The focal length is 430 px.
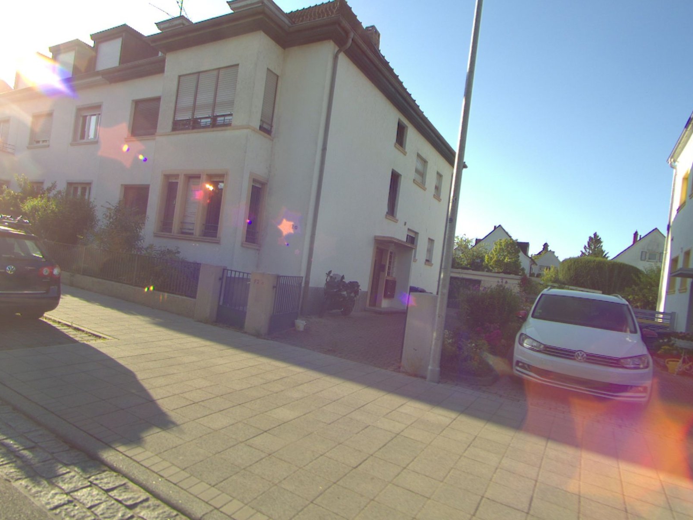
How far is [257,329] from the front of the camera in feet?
26.5

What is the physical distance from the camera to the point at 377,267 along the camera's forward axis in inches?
628

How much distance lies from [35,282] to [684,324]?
16.0 meters

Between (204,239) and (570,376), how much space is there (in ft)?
30.4

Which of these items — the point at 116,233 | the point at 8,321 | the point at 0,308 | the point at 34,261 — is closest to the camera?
the point at 0,308

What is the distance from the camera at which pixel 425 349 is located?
6.47 m

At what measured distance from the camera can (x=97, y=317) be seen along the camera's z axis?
7830mm

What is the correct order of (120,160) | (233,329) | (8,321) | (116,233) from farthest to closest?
(120,160) → (116,233) → (233,329) → (8,321)

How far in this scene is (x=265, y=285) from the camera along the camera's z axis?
808 centimetres

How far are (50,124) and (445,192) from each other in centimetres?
1865

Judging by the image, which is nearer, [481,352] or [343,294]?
[481,352]

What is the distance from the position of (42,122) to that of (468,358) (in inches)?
849

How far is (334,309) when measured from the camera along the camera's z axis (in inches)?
475

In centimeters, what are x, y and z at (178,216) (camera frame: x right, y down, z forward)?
(-496, -121, 1239)

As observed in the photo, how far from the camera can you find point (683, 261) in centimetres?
1412

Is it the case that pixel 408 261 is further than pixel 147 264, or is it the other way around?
pixel 408 261

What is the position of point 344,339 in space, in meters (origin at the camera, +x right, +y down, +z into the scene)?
(-0.04, 1.61, 8.87)

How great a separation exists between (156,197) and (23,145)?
1193 centimetres

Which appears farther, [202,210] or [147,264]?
[202,210]

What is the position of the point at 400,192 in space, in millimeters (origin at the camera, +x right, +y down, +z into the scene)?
(2045, -2481, 16542)

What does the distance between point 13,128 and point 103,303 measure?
16818 millimetres

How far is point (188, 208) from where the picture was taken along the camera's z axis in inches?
489

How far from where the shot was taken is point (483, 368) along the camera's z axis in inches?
285
